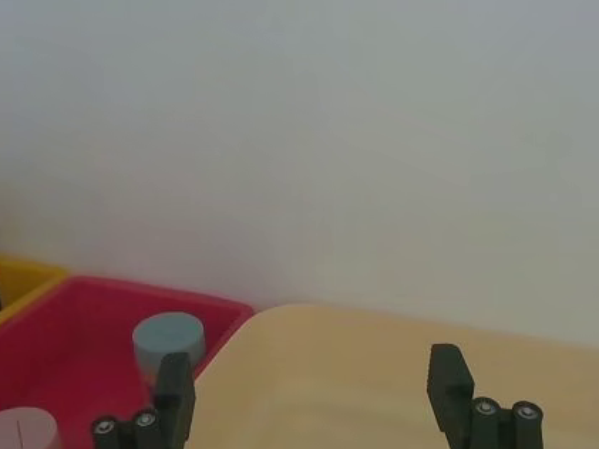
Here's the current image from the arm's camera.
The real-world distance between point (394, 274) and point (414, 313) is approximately 0.034 m.
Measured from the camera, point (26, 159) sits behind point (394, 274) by 0.067 m.
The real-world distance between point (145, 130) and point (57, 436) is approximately 0.242 m.
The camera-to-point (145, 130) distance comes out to 0.444 m.
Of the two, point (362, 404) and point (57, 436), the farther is point (362, 404).
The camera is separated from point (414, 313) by 0.425 m.
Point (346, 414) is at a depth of 0.425 m.
